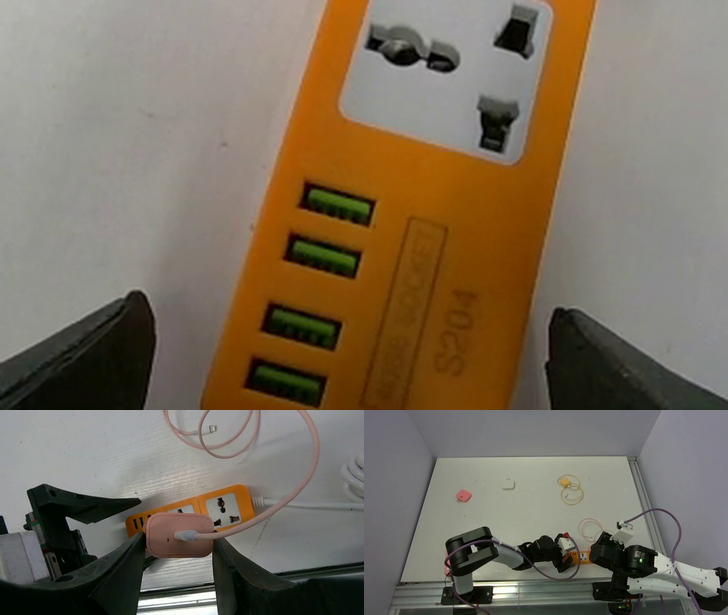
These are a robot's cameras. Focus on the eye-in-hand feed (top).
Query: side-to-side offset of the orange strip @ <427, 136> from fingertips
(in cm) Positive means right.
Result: +1.4
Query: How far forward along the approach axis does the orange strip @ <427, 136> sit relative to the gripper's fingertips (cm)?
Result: 2.4
